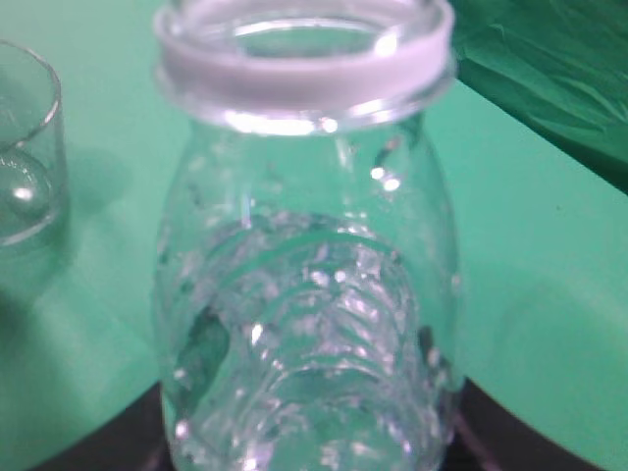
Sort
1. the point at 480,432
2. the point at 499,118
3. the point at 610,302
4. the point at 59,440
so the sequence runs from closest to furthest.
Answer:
the point at 480,432
the point at 59,440
the point at 610,302
the point at 499,118

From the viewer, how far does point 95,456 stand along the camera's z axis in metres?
0.066

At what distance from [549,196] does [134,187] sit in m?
0.312

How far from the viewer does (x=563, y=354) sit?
0.297 m

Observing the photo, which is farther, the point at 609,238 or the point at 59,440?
the point at 609,238

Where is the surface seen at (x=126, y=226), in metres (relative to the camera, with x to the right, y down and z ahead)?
(-0.110, 0.005, 0.280)

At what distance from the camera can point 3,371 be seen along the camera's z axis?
21.8 cm

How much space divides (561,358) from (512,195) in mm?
134

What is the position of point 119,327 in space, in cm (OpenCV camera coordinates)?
(-10.0, 5.6, 24.7)

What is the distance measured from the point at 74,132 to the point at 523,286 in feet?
1.017

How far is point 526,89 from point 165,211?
0.353 m

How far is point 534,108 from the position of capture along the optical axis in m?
0.458

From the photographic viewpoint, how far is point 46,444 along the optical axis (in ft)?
0.673

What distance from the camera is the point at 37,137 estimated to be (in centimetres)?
23.0

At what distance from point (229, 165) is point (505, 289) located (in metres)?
0.203

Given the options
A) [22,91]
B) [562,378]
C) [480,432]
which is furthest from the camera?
[562,378]

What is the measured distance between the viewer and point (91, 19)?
0.386 m

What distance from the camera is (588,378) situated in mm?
290

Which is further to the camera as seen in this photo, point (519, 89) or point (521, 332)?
point (519, 89)

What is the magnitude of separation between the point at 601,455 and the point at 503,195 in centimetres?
18.7

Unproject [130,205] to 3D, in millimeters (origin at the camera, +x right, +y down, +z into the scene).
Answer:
(-111, -8, 289)

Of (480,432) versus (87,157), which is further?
(87,157)

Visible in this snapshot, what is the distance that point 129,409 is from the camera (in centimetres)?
8.0
